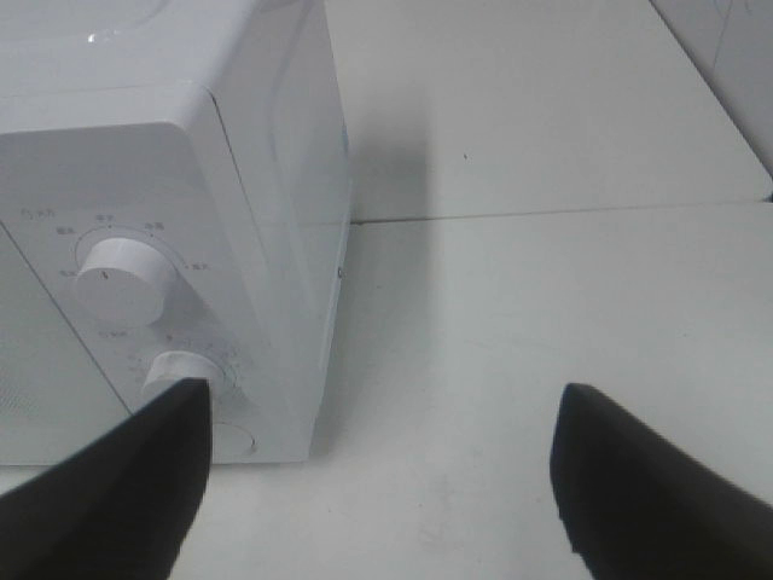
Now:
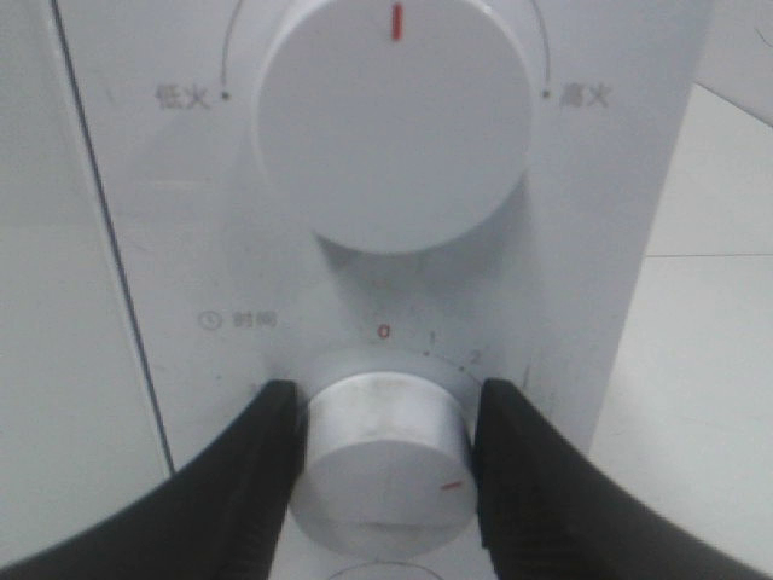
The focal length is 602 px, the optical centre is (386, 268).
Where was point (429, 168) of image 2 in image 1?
[136, 304]
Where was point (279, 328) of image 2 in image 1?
[130, 336]
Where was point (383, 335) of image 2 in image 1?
[169, 338]
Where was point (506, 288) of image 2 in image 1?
[208, 322]
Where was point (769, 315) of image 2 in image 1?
[573, 260]
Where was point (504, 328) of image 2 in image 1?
[215, 334]
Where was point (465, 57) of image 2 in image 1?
[131, 280]
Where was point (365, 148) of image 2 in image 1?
[113, 300]
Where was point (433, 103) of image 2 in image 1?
[127, 290]
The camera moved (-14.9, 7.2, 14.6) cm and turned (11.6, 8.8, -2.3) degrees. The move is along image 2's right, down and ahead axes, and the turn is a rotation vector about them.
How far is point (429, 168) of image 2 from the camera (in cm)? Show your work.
Same point in image 1: (136, 304)
Lens distortion: small
Corrected for the turn = (136, 304) rotated by (-11.6, -8.8, 2.3) degrees = (4, 425)
Shift in x = 4 − 429 = -425 px
Pixels from centre = 4 − 386 = -382 px
Depth = (focal length × move right − pixels from centre × move ahead) / shift = (602 × (-14.9) − (-382) × 14.6) / (-425) = (-8969.8 − (-5577.2)) / (-425) = -3392.6 / (-425) = 8.0 cm
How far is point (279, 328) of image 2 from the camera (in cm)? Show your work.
Same point in image 1: (130, 336)
Lens distortion: small
Corrected for the turn = (130, 336) rotated by (-11.6, -8.8, 2.3) degrees = (-9, 462)
Shift in x = -9 − 279 = -288 px
Pixels from centre = -9 − 386 = -395 px
Depth = (focal length × move right − pixels from centre × move ahead) / shift = (602 × (-14.9) − (-395) × 14.6) / (-288) = (-8969.8 − (-5767)) / (-288) = -3202.8 / (-288) = 11.1 cm
